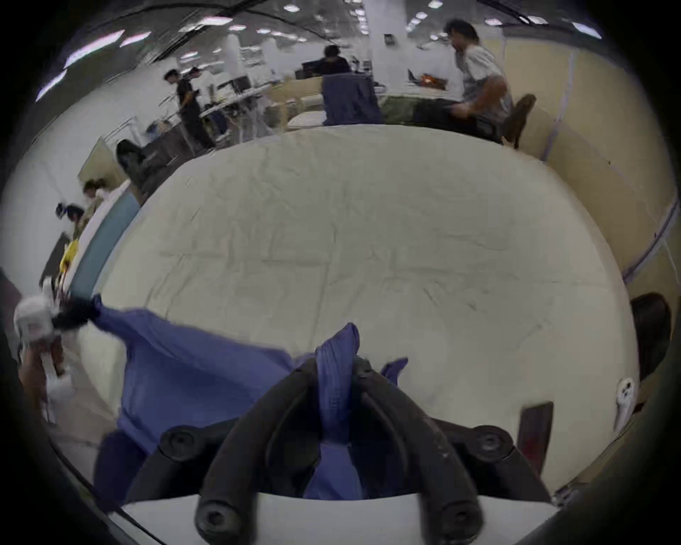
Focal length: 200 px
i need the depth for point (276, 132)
~1.690 m.

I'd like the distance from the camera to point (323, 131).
~0.709 m.

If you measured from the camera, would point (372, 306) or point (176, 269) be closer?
Point (372, 306).

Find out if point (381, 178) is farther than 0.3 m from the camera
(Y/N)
Y.

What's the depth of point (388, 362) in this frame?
~0.237 m.

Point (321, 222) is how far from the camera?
~0.385 m.

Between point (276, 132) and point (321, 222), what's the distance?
~1.983 m.

